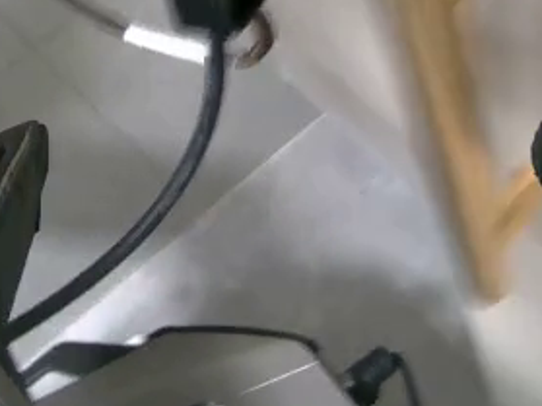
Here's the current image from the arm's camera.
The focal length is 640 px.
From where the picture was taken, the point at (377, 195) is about 0.817 m away.
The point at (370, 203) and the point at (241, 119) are 0.201 m apart.
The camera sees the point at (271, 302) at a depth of 0.831 m.
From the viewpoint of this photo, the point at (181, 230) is 0.917 m away.
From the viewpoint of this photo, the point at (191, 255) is 0.910 m away.
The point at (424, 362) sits 0.726 m from the camera.
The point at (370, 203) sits 0.818 m from the camera.
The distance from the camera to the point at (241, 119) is 0.844 m.
